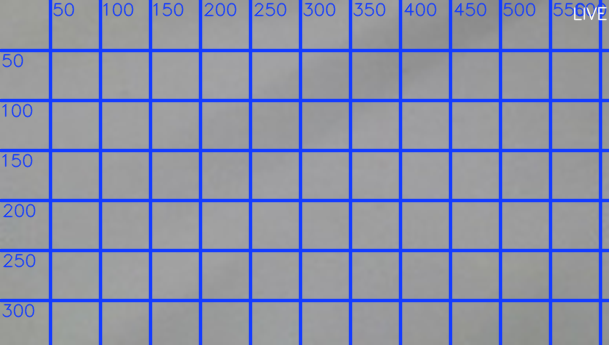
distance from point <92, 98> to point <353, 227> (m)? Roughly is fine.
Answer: 0.13
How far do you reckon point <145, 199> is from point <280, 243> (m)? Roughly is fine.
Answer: 0.05
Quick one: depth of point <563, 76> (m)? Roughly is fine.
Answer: 0.26
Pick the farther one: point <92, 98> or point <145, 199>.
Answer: point <92, 98>
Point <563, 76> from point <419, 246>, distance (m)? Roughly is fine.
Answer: 0.10
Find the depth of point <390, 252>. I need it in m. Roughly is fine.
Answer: 0.20
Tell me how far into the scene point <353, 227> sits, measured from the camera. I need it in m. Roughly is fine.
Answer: 0.21
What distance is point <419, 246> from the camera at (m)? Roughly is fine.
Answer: 0.21
